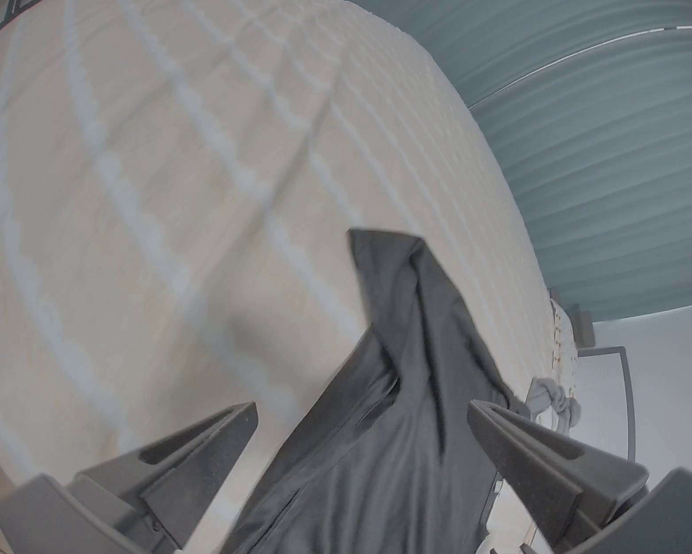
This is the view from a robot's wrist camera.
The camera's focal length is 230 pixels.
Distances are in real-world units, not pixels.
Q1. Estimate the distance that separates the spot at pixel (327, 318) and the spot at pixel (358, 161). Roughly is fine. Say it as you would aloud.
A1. one hundred sixty-four millimetres

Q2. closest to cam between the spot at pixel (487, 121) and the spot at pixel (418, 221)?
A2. the spot at pixel (418, 221)

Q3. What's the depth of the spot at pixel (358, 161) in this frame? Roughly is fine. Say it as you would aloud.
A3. two hundred twenty-six millimetres

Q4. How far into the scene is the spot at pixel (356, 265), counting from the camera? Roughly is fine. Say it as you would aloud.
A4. one hundred ninety millimetres

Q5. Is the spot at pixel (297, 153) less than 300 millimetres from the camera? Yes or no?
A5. yes

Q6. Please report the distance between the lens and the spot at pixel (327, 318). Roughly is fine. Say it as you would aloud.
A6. one hundred sixty-two millimetres

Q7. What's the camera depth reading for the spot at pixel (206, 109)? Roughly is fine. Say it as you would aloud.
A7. one hundred thirty-seven millimetres

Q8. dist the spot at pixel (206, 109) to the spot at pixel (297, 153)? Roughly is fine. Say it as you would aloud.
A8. eighty millimetres

